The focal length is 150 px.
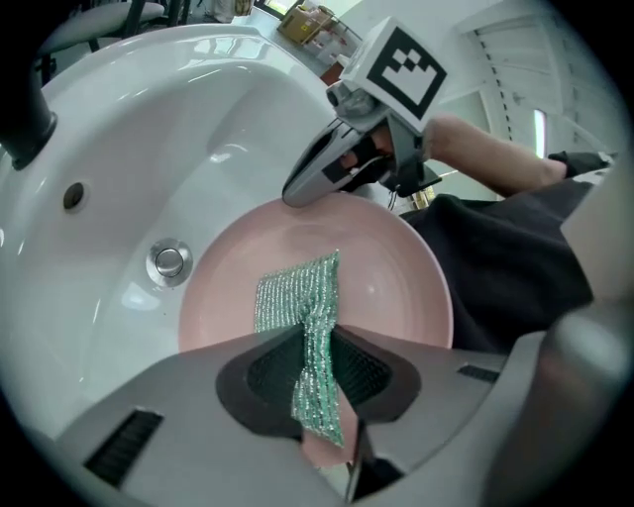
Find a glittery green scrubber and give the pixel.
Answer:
(295, 302)

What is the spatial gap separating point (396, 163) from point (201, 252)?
0.769ft

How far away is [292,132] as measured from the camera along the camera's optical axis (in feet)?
0.66

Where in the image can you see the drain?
[170,260]

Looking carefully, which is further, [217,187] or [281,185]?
[281,185]

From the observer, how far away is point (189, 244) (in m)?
0.15

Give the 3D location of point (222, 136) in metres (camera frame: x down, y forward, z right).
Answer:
(-0.170, 0.164, -0.134)

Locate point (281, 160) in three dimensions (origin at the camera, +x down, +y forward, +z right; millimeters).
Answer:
(-164, 239, -59)

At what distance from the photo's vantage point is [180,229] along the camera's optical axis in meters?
0.15

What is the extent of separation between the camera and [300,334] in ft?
0.32

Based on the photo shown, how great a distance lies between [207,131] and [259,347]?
0.24 metres

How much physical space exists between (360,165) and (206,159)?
203mm

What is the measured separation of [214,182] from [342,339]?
0.23 meters

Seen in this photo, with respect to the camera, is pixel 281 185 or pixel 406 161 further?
pixel 281 185

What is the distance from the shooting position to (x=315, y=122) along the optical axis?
0.19m

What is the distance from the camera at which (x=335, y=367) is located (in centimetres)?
9.5

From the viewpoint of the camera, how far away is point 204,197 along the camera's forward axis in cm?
16.4

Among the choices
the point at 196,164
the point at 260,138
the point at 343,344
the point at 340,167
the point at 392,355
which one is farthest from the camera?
the point at 260,138

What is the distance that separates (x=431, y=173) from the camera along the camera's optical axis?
0.14m
